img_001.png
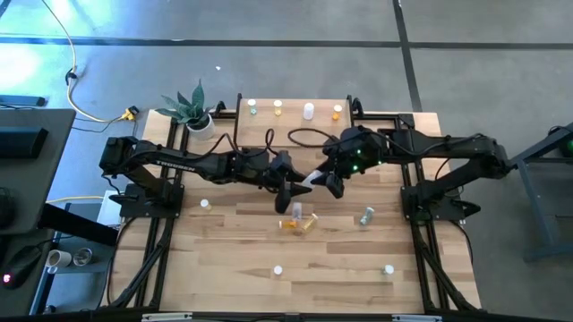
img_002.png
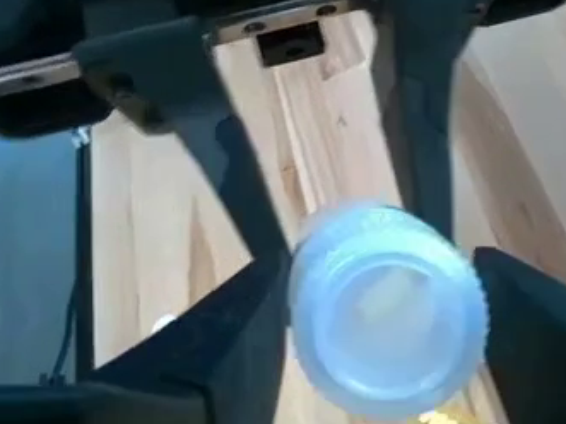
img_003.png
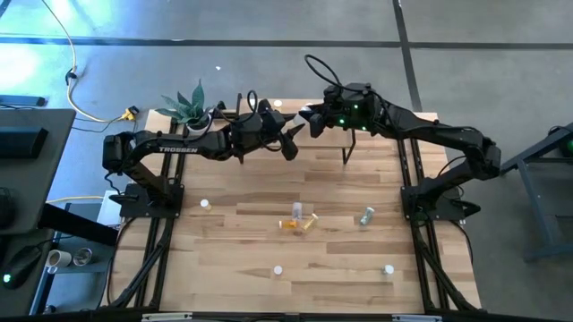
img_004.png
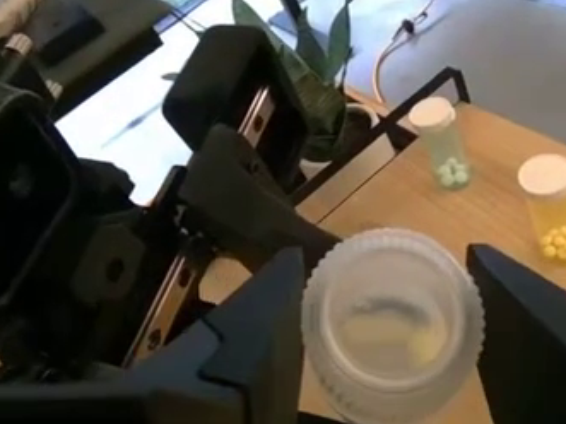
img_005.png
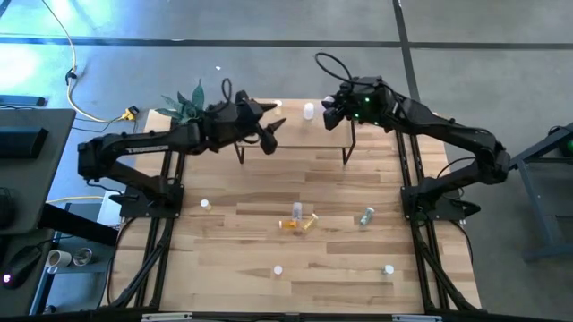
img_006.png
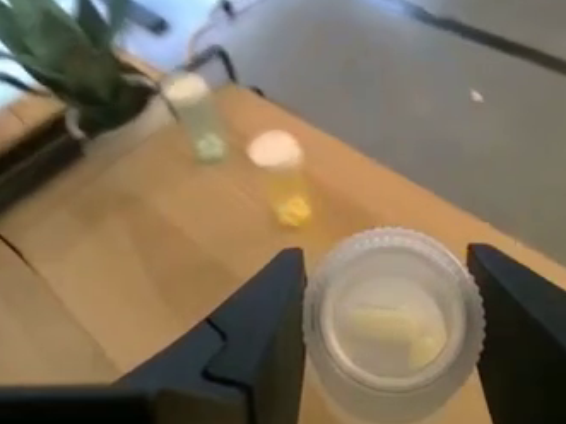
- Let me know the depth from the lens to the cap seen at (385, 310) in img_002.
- Its depth is about 9.9 centimetres.
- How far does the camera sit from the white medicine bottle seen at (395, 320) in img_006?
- It's 9.6 centimetres away.
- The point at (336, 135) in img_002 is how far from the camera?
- 47.2 centimetres, roughly.
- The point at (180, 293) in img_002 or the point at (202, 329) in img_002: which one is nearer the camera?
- The nearer one is the point at (202, 329) in img_002.
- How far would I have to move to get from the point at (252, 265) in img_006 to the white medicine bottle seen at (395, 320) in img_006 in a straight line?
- Approximately 23.7 centimetres.
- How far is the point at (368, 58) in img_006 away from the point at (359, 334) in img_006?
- Just about 198.7 centimetres.
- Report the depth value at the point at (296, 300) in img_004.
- The camera is 9.1 centimetres from the point at (296, 300) in img_004.
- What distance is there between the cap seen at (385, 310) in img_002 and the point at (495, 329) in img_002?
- About 1.9 centimetres apart.
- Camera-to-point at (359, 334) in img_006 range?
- 9.5 centimetres, roughly.
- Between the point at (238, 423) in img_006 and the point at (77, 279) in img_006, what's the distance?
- That's roughly 31.8 centimetres.
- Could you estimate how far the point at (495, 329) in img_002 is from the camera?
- About 9.2 centimetres from the camera.
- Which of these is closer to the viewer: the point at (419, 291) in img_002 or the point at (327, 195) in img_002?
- It's the point at (419, 291) in img_002.
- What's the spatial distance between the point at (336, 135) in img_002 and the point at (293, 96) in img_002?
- Somewhere around 6.7 centimetres.
